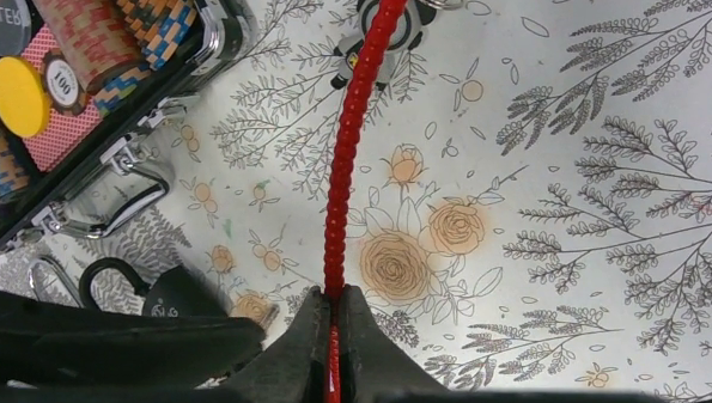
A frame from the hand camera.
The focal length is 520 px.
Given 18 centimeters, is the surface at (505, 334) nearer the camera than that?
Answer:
no
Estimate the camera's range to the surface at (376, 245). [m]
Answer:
0.274 meters
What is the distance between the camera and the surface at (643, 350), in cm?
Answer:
23.1 centimeters
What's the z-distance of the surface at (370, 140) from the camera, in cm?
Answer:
25.9 centimeters
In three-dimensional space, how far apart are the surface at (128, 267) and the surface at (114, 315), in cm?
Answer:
19.0 centimeters
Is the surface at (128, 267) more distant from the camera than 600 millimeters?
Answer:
no
